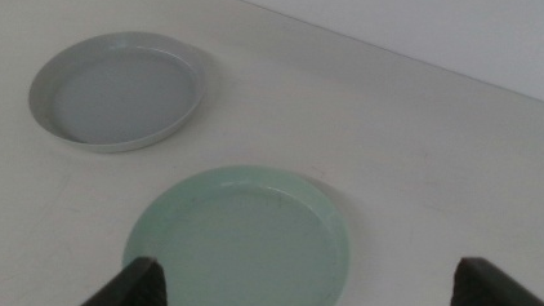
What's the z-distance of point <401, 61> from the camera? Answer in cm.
About 67.5 cm from the camera.
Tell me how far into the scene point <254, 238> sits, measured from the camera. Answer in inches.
Close to 20.0 in.
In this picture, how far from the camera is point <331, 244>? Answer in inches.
Its depth is about 19.7 in.
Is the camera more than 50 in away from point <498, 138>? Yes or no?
No
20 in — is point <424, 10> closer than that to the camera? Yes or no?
No
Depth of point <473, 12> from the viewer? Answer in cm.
Depth: 60.8 cm.
